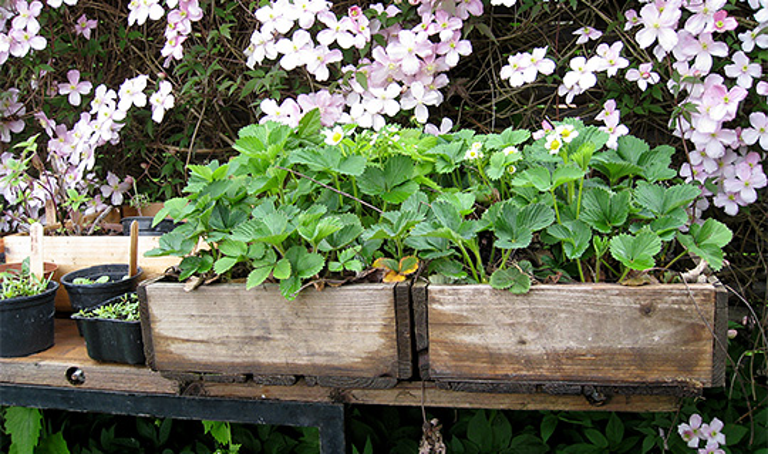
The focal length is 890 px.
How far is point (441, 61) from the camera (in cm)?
161.9
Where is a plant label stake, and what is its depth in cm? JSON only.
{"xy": [134, 249], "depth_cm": 139.9}
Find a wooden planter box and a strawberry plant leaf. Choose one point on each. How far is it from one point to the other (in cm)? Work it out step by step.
Wooden planter box: pixel (573, 336), depth ≈ 105.4 cm
Strawberry plant leaf: pixel (664, 197), depth ≈ 111.7 cm
Gap in the image plane ≈ 21.0 cm
Depth gap = 111.7 - 105.4 = 6.3 cm
Distance = √(gap in the image plane² + depth gap²) = √(21.0² + 6.3²) = 21.9 cm
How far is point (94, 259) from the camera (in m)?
1.57
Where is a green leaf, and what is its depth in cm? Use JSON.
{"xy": [390, 180], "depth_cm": 117.7}
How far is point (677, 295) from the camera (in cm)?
102.8
